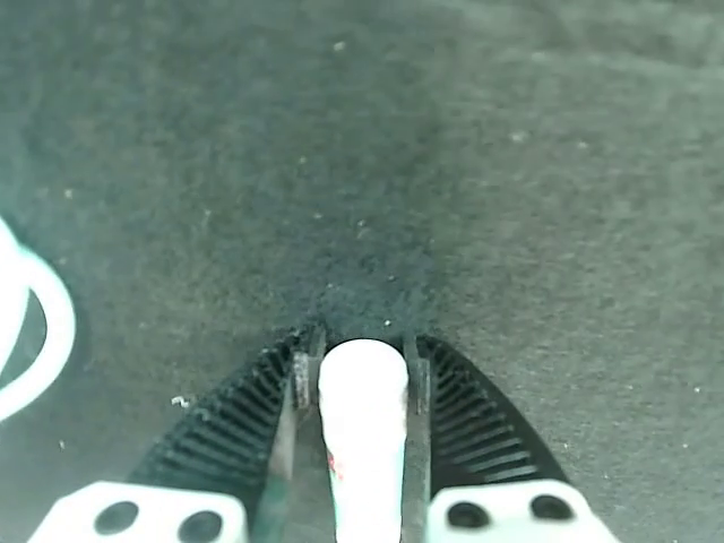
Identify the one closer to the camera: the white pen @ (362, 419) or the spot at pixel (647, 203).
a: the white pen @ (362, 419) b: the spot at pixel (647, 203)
b: the spot at pixel (647, 203)
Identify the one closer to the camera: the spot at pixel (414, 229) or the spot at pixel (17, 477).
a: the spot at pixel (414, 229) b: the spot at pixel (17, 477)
a: the spot at pixel (414, 229)
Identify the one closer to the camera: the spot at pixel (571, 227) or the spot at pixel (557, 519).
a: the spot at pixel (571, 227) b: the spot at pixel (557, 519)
b: the spot at pixel (557, 519)
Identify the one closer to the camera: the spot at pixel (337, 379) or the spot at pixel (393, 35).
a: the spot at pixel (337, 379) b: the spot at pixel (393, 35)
b: the spot at pixel (393, 35)
